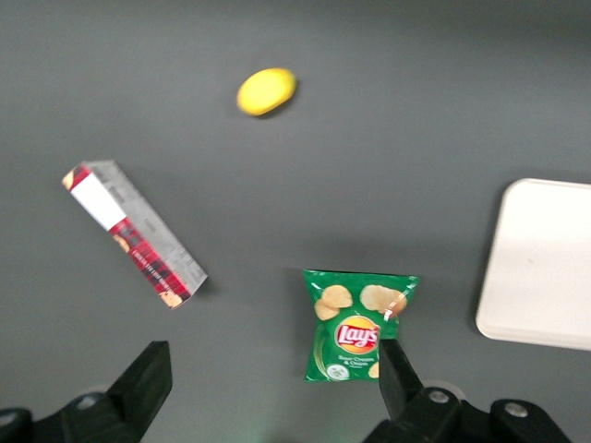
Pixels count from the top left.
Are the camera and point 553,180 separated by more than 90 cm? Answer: No.
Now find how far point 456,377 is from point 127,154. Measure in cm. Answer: About 66 cm.
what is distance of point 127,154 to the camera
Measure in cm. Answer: Roughly 54 cm from the viewpoint.
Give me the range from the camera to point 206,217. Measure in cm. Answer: I'd say 57 cm.
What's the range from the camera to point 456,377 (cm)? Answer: It's about 63 cm away.
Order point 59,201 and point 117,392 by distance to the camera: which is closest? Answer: That's point 117,392.
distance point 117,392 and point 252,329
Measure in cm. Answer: 52 cm
